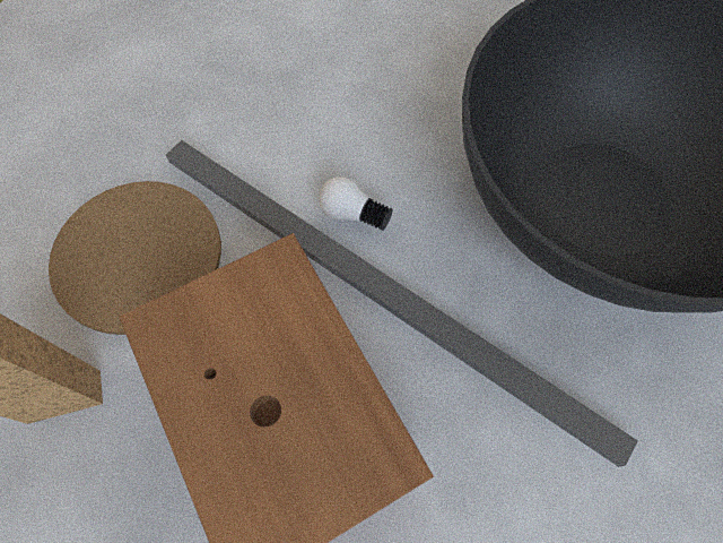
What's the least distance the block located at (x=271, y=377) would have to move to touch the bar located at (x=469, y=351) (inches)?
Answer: about 0.6 inches
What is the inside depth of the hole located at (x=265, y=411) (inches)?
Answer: about 0.4 inches
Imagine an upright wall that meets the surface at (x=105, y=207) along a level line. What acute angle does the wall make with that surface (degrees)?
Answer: about 90°
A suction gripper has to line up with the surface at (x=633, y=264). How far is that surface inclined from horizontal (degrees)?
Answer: about 15°
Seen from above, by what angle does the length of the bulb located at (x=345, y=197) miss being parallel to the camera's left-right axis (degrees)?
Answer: about 27°
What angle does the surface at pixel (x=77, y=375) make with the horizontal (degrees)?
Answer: about 90°
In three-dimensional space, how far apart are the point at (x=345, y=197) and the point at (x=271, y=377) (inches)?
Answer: about 4.5 inches
